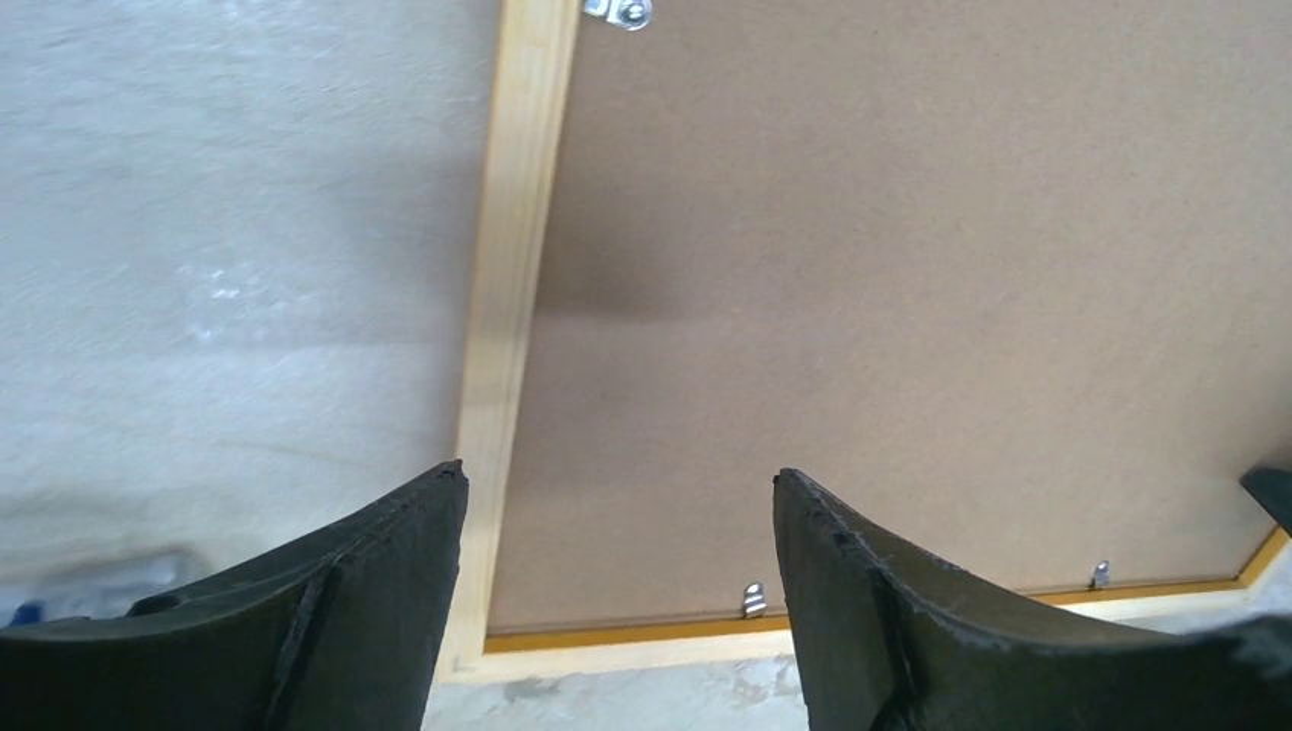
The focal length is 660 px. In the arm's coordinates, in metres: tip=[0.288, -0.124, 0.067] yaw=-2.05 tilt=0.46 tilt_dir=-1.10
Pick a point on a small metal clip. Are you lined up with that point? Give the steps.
Small metal clip: at (756, 600)
Where the gripper would land: (577, 373)
Error right in the picture ≈ 0.069 m
Error up in the picture ≈ -0.116 m
Picture right, in the arm's axes = (cos(yaw), sin(yaw)) = (cos(-2.05), sin(-2.05)) = (-0.461, -0.887)
Picture up, in the arm's axes = (-sin(yaw), cos(yaw)) = (0.887, -0.461)
Move = error right * picture right + error up * picture up = 0.069 * (-0.461, -0.887) + (-0.116) * (0.887, -0.461) = (-0.135, -0.008) m
Goal = tip + move = (0.288, -0.124) + (-0.135, -0.008) = (0.153, -0.132) m
Length of the move = sqrt((-0.135)^2 + (-0.008)^2) = 0.135 m
Lined up (within 0.02 m)? 0.135 >= 0.02, so no
